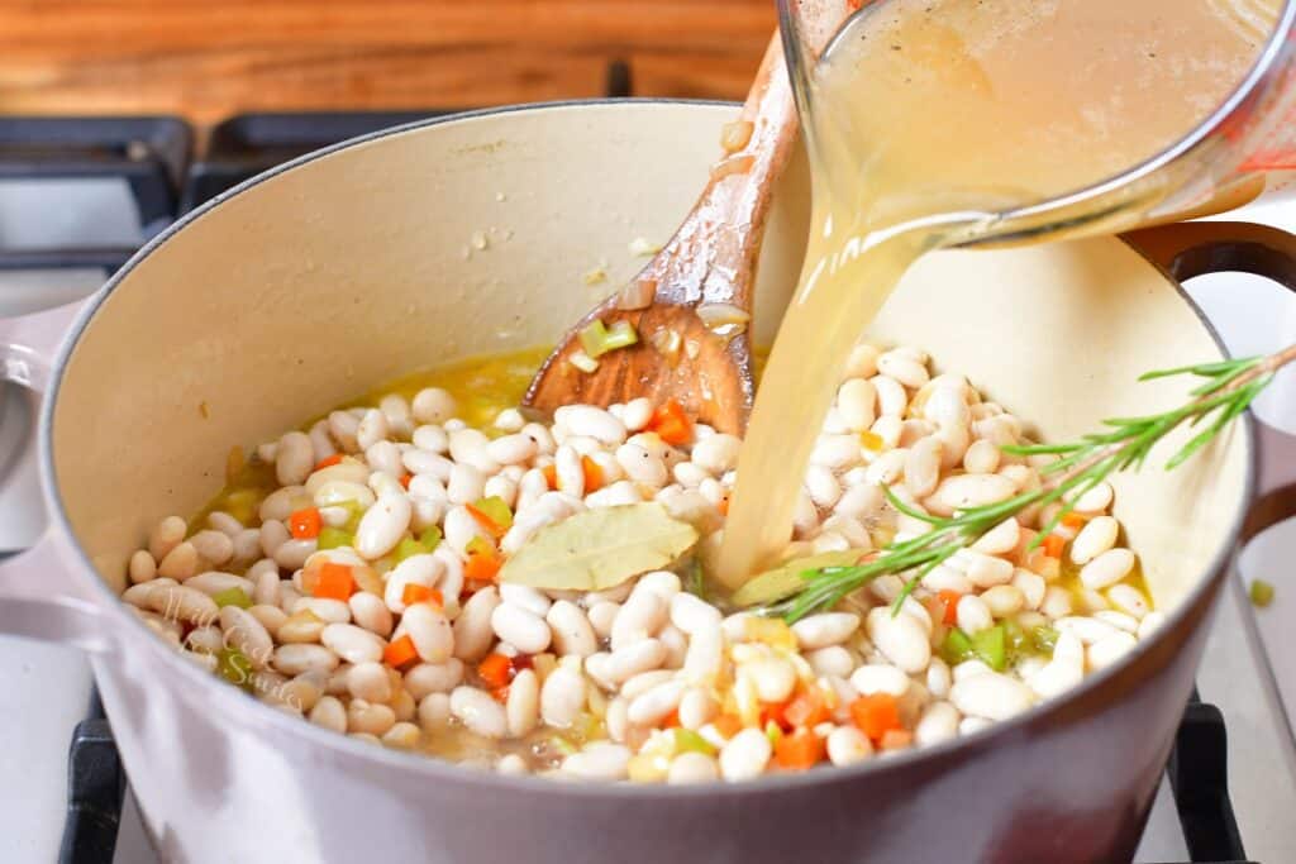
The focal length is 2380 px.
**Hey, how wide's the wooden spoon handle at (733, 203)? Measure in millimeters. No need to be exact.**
17

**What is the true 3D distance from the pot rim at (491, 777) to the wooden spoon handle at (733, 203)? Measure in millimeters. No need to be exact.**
217

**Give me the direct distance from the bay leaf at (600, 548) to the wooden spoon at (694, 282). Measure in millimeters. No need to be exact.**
85

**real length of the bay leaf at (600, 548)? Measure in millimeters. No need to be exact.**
47

